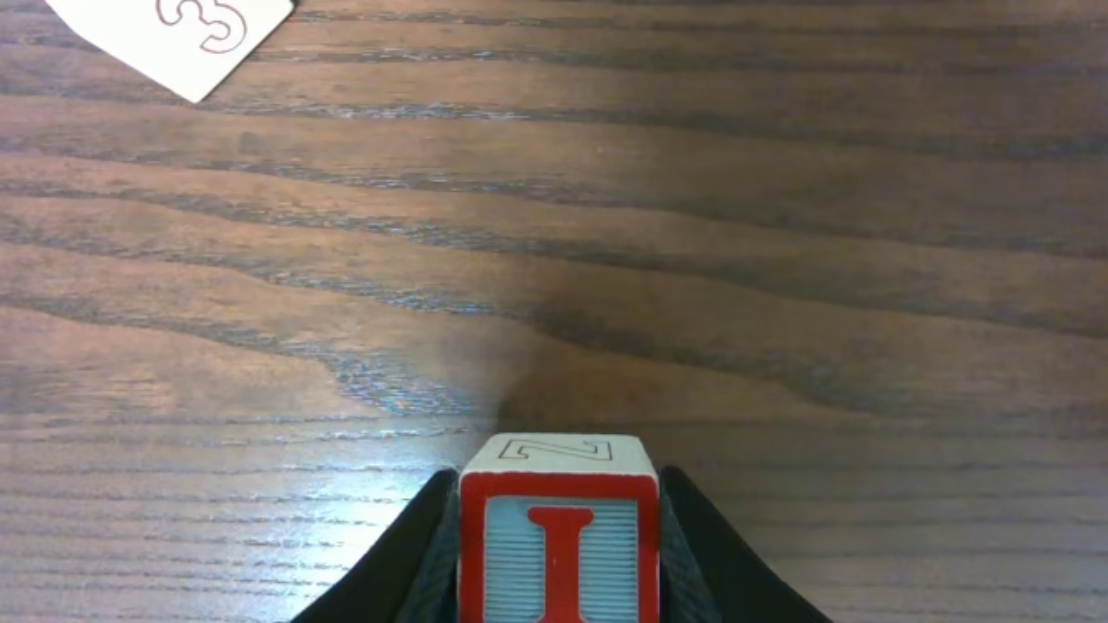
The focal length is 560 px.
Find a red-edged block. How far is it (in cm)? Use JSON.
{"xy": [551, 485], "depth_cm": 8.0}
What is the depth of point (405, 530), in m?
0.07
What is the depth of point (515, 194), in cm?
11.5
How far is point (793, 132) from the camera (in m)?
0.11
